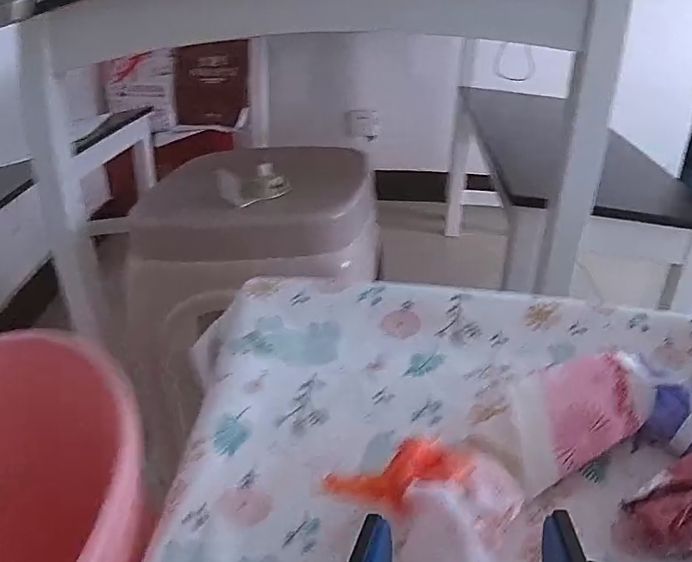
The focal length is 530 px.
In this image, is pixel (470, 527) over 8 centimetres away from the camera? yep
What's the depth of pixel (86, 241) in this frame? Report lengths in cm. Depth: 62.4 centimetres.
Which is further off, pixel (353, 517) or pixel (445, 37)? It's pixel (445, 37).
